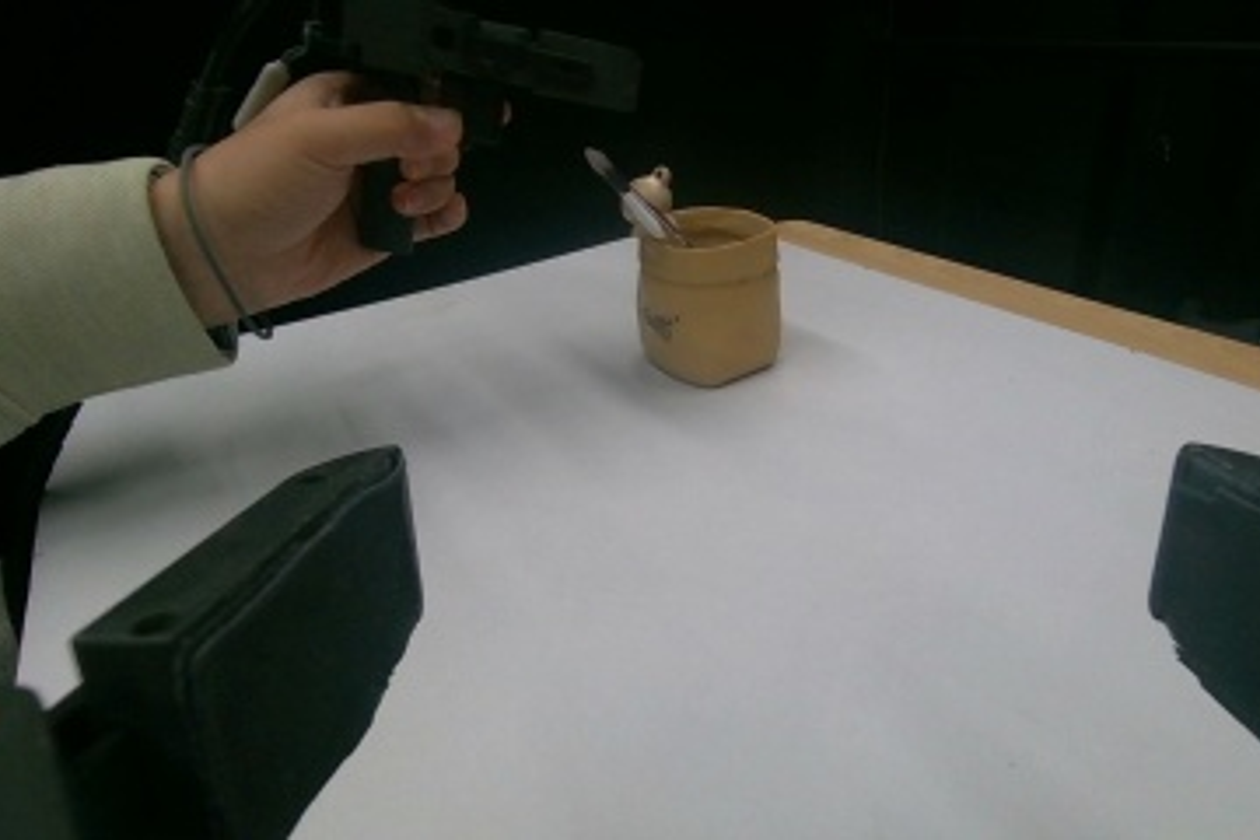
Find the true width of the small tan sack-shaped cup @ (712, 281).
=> 7 centimetres
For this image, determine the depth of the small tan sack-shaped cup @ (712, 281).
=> 38 centimetres
